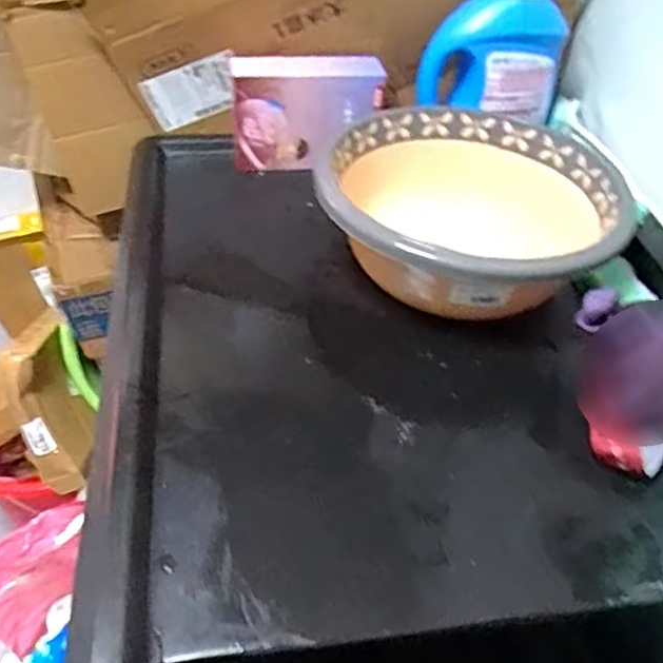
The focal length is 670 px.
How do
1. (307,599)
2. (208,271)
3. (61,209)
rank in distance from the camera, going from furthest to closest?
1. (61,209)
2. (208,271)
3. (307,599)

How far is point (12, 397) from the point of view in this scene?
3.565ft

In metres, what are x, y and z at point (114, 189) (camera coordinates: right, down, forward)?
(-0.309, -0.203, 0.961)

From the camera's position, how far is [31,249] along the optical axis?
1.334 m

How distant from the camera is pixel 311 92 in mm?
804

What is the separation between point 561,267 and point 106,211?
2.226 ft

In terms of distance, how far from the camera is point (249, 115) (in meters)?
0.824

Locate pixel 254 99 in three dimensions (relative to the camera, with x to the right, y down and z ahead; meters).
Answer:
(-0.093, -0.279, 0.811)

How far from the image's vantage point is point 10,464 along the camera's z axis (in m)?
1.378

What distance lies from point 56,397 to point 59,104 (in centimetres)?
52.1

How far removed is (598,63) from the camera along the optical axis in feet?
3.068

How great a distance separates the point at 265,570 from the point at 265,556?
11 mm

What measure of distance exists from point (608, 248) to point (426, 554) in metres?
0.322

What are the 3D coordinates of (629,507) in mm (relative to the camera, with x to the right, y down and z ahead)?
(238, 140, 538)

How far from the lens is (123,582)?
1.491 feet

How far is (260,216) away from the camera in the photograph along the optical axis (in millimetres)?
853

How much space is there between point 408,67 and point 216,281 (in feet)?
1.251

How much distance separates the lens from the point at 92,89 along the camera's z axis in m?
0.843

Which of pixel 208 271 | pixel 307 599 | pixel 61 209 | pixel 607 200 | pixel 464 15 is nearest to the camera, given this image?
pixel 307 599

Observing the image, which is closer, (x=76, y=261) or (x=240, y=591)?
(x=240, y=591)

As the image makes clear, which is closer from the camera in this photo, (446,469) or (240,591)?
(240,591)

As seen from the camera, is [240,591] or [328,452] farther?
[328,452]

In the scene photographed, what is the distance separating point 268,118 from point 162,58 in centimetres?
14.9
